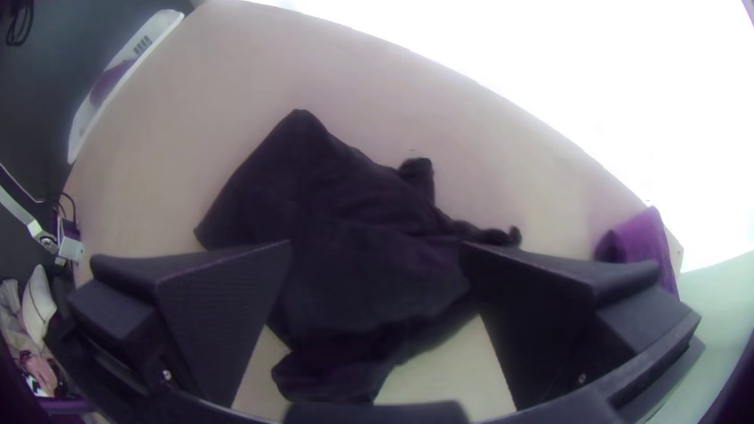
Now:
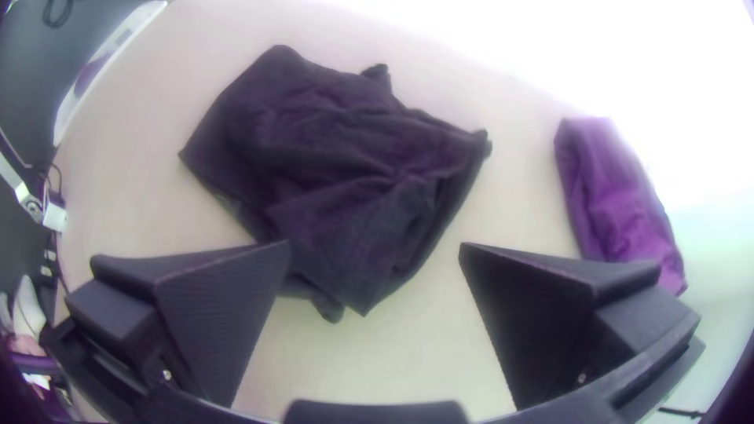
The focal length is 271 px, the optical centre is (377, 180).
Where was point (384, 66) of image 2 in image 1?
[427, 162]
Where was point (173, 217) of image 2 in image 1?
hidden
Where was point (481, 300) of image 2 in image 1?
on the gripper
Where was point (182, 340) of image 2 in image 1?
on the gripper
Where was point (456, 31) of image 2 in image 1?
[509, 98]
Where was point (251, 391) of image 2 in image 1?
out of view
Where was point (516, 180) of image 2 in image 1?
hidden
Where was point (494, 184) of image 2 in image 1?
hidden
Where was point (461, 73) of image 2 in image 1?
[512, 161]
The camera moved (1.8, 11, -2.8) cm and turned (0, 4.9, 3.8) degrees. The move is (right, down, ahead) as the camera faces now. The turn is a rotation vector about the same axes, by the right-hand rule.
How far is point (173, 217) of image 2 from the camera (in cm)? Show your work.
In image 1: hidden, so can't triangulate
Depth ≈ 25.7 cm
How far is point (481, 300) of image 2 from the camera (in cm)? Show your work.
In image 1: it moves with the camera, so can't triangulate
Depth ≈ 8.3 cm
